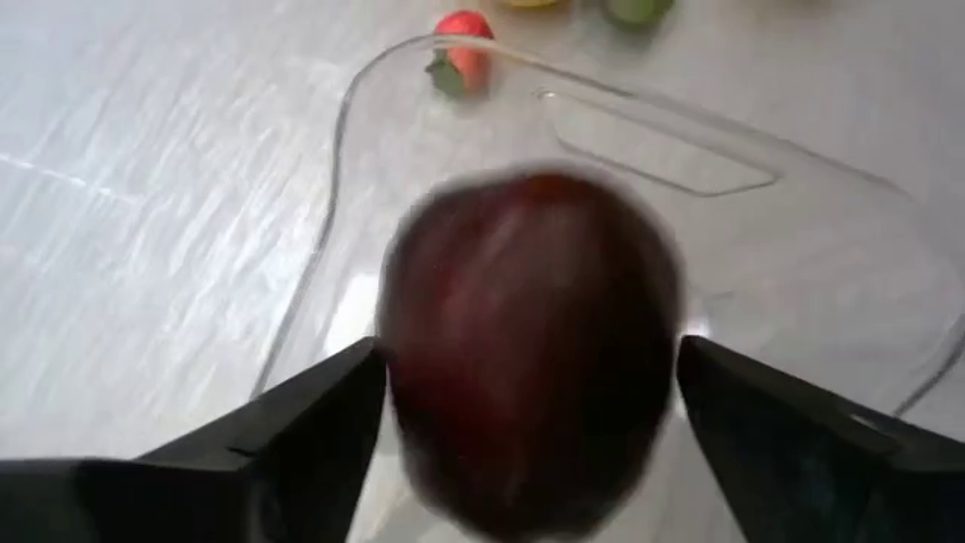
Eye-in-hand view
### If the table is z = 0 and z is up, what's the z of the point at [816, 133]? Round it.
0 in.

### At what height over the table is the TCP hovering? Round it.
4 in.

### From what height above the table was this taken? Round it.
9 in.

